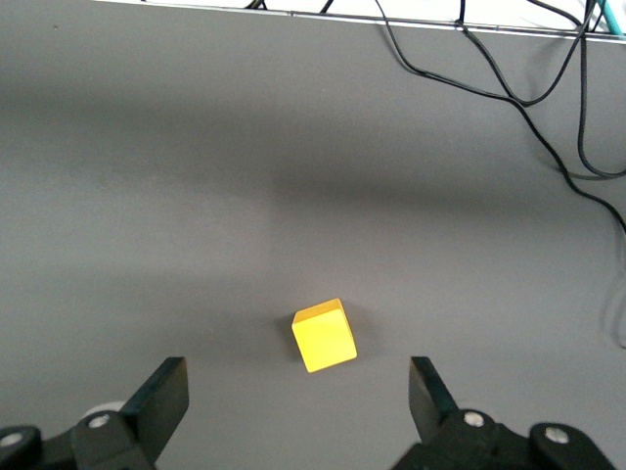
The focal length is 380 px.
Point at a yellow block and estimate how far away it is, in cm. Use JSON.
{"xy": [320, 327], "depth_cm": 35.8}
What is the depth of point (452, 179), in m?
0.40
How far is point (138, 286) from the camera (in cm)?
41.1
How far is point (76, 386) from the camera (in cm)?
41.8
